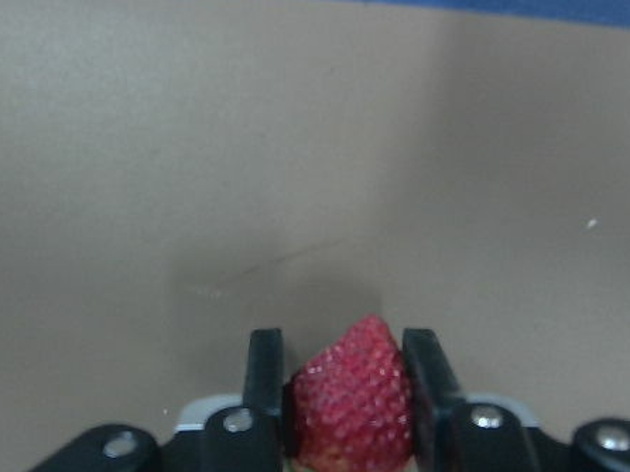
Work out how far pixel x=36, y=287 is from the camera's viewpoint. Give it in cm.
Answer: around 15.0 centimeters
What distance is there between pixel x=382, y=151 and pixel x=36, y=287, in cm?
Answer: around 8.4 centimeters
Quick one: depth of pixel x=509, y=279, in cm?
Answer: around 16.0 centimeters
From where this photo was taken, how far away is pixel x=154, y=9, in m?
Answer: around 0.131 meters
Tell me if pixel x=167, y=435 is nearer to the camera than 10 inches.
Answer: yes
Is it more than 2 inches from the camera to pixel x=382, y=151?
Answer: yes
